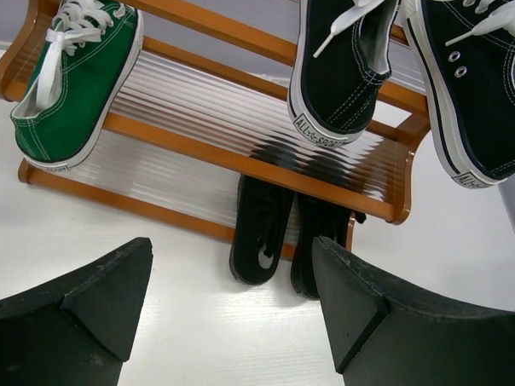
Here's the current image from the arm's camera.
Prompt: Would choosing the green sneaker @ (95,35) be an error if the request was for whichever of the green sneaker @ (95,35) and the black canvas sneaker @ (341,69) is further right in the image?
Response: yes

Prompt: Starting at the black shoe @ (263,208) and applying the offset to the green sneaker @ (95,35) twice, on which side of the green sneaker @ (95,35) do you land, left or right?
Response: left

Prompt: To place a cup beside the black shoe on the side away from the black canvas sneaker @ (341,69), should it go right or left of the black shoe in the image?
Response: left

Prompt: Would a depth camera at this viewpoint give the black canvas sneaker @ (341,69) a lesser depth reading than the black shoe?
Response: yes

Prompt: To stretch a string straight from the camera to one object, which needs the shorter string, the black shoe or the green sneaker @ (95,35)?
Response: the green sneaker

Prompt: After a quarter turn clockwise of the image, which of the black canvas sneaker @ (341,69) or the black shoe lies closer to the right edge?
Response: the black canvas sneaker

